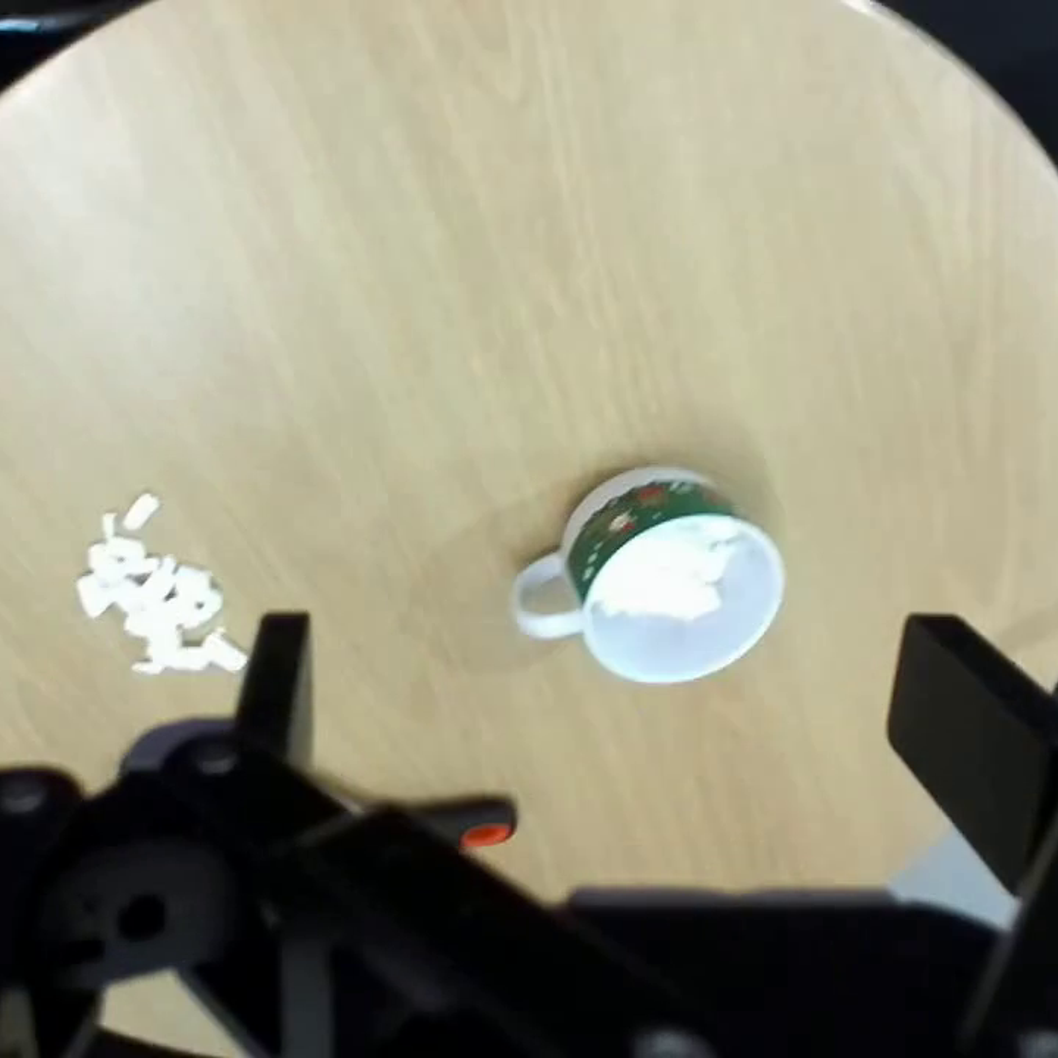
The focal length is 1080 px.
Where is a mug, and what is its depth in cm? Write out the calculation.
Pixel: (672, 567)
Edge pixels: (570, 517), (736, 658)
Span in the image = √((736 − 570)² + (658 − 517)²) = 218 px
Physical span ≈ 13.0 cm
Distance = focal length × physical span ÷ span in the image = 1080 × 13.0 ÷ 218 = 64.4 cm
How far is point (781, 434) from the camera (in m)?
0.679
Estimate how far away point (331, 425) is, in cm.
63.4
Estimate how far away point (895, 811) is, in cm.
88.3
